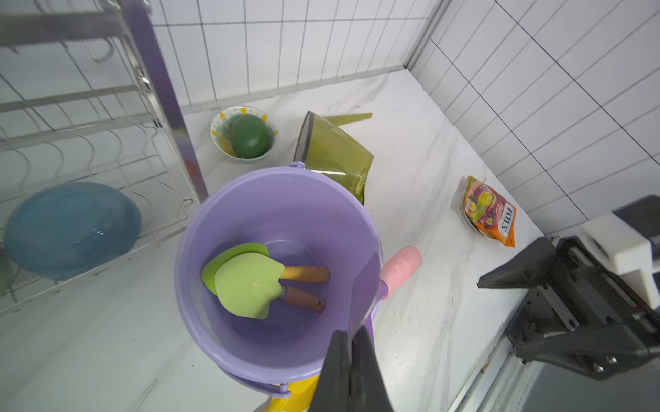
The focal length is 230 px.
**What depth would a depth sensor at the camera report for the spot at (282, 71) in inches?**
22.0 inches

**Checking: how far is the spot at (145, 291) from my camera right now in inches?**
12.9 inches

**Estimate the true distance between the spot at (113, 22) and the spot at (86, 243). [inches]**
10.0 inches

